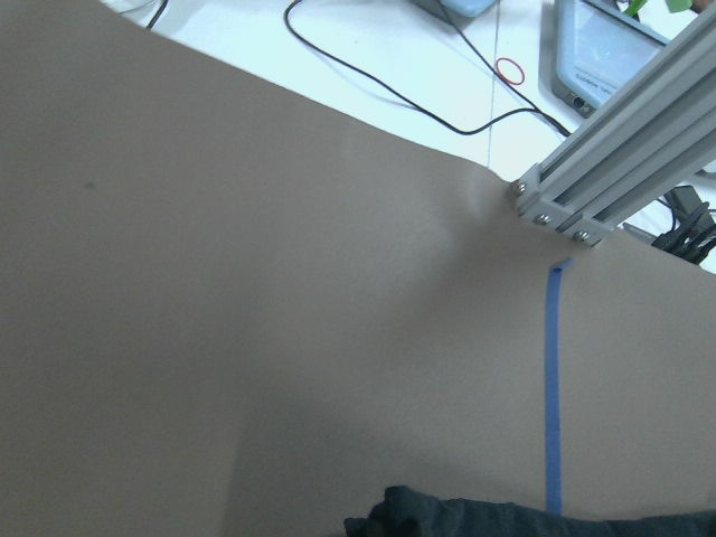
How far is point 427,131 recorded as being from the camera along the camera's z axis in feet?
1.81

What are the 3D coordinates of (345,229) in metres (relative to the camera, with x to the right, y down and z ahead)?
(-0.008, -0.025, 0.313)

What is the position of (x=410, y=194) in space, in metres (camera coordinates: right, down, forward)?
(0.034, -0.051, 0.345)

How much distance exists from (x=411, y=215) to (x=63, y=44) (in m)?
0.23

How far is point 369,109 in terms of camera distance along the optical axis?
1.756 feet

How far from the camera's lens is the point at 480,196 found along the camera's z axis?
1.193 feet

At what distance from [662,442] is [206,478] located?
0.27 meters

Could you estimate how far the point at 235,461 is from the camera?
229 mm

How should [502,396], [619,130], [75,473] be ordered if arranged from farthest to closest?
[502,396]
[619,130]
[75,473]

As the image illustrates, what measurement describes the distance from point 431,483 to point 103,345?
16.7cm

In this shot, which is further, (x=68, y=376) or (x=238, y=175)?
(x=238, y=175)

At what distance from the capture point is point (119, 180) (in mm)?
275

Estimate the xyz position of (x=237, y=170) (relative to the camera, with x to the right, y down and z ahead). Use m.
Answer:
(-0.071, -0.059, 0.305)

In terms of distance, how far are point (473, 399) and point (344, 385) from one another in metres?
0.07

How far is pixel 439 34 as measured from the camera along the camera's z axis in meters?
0.64

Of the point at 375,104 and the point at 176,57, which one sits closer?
the point at 176,57

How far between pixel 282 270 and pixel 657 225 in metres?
0.48

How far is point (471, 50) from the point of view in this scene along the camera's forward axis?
0.65 m

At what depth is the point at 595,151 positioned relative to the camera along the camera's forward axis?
0.28 meters

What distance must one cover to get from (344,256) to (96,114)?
0.16 metres

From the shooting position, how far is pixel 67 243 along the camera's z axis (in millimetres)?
250

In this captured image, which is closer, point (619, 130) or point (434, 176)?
point (619, 130)

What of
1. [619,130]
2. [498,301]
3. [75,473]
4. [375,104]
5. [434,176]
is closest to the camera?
[75,473]
